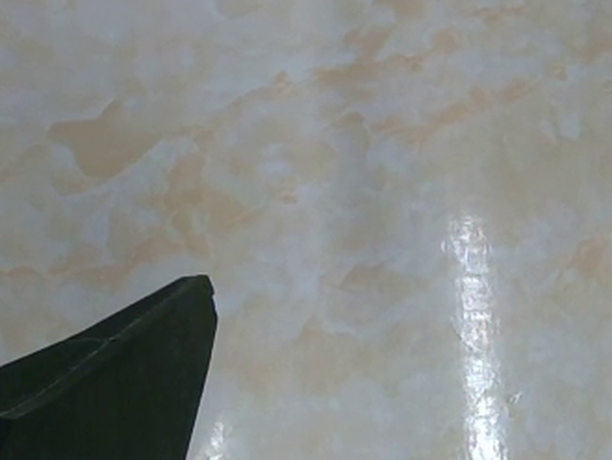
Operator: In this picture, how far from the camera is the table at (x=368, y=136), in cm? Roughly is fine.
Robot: 33 cm
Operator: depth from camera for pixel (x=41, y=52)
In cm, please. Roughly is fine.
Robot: 31 cm
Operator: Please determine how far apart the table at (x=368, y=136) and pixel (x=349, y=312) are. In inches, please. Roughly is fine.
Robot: 3 in
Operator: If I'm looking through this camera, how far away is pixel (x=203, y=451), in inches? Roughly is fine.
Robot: 12 in
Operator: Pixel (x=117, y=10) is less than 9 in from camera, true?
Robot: No
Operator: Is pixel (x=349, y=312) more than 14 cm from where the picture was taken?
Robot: Yes
